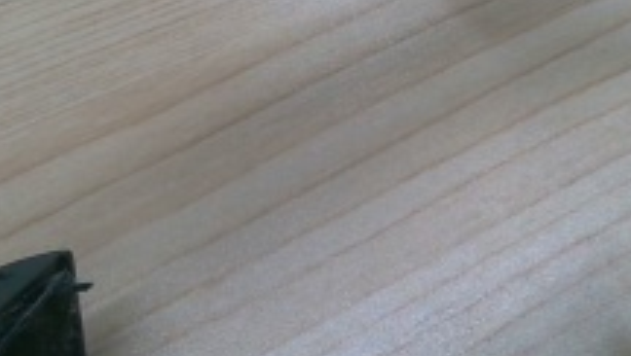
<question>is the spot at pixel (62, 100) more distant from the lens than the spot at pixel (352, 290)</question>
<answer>Yes.</answer>
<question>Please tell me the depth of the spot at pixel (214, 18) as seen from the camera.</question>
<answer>Looks like 13.8 centimetres.</answer>
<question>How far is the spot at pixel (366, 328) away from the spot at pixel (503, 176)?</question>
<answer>3.9 centimetres or so.</answer>
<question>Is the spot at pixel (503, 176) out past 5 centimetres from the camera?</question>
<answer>Yes.</answer>
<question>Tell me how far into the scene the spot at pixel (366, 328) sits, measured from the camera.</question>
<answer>The spot at pixel (366, 328) sits about 10.0 centimetres away.</answer>
